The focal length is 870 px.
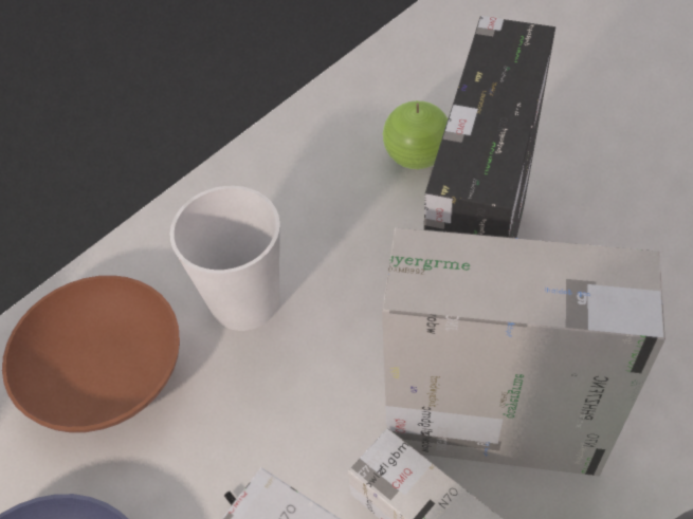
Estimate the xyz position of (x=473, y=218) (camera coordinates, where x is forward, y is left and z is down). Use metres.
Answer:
(0.546, -0.079, -0.026)

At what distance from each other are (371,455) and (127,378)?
0.716ft

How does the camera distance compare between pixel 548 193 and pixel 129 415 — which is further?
pixel 548 193

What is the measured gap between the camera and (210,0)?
81.94 inches

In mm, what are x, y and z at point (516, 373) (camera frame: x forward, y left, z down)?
(532, -103, 69)

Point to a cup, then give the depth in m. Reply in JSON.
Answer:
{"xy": [228, 243], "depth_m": 0.725}

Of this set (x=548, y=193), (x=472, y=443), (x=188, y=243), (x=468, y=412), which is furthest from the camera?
(x=548, y=193)

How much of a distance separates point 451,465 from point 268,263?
20.3 cm

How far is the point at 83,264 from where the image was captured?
774 mm

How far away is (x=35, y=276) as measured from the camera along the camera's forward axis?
1638mm

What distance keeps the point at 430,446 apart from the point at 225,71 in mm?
1447

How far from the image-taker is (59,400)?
0.691 metres

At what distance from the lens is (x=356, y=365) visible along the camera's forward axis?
70.1 cm

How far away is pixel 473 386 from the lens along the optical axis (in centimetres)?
55.3

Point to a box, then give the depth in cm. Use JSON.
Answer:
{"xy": [517, 347], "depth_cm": 50.6}

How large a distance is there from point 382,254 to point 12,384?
31.9 centimetres

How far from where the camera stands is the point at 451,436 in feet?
2.031

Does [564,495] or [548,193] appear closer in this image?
[564,495]

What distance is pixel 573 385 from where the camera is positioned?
1.747ft

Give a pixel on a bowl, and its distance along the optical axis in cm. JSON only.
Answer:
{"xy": [91, 353], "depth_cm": 71.6}
